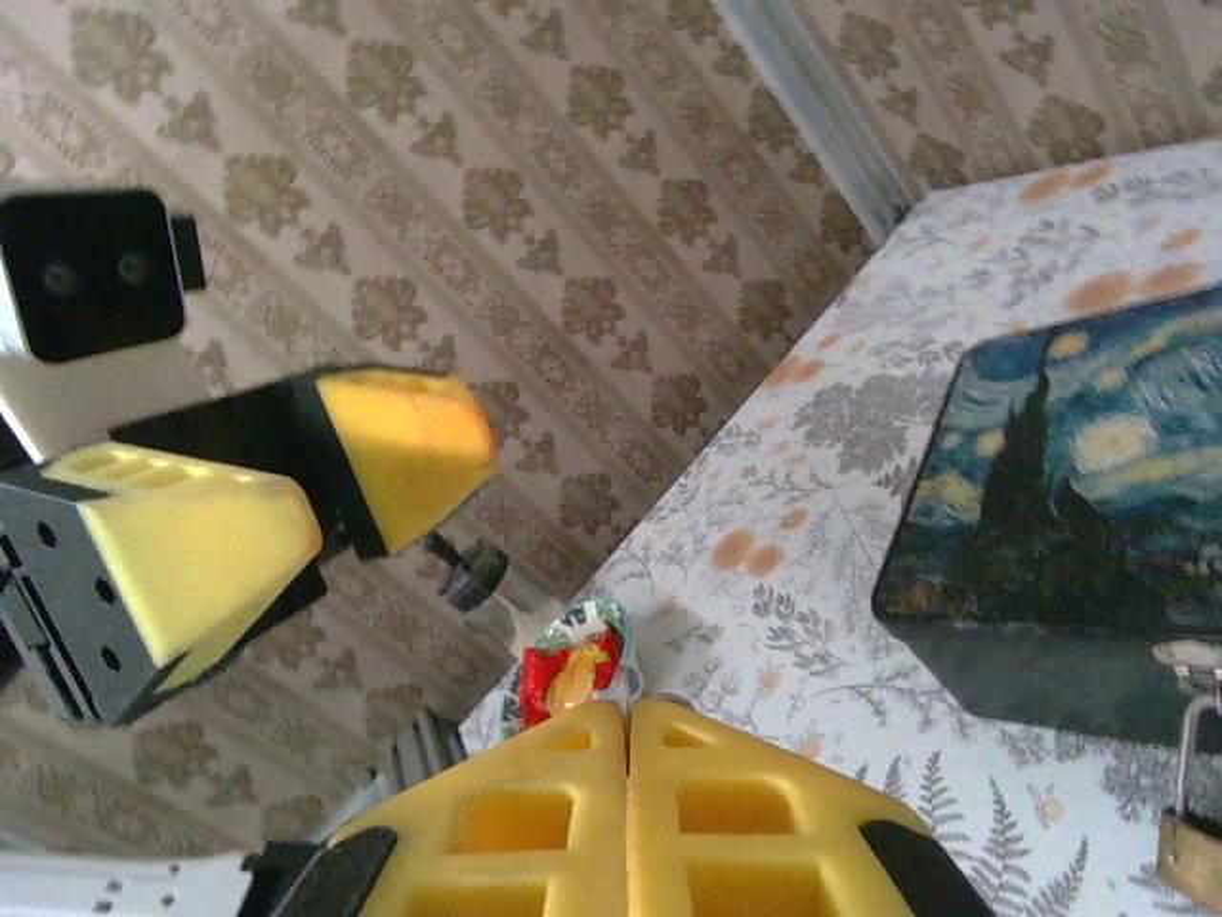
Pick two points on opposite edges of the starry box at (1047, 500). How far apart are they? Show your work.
Physical span ~ 18.8 cm
Edges: (1047, 329), (1047, 725)
Span in the image = 725 - 329 = 396 px
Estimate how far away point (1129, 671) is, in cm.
25.9
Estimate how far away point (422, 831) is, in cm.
6.4
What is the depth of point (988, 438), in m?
0.35
